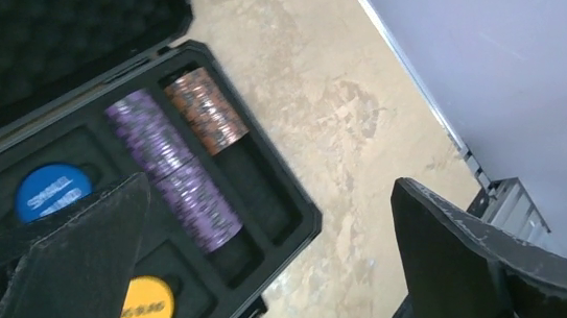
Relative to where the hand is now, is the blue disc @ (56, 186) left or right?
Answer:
Left
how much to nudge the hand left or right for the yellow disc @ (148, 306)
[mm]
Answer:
Left by 102 mm
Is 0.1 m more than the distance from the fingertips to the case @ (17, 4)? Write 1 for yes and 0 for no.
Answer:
0
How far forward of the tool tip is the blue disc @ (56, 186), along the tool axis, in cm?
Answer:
Approximately 9.8 cm
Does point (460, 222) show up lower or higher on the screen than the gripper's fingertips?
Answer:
Lower
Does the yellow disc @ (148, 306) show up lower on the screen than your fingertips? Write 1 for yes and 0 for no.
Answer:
1
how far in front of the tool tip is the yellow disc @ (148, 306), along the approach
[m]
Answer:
Approximately 0.036 m
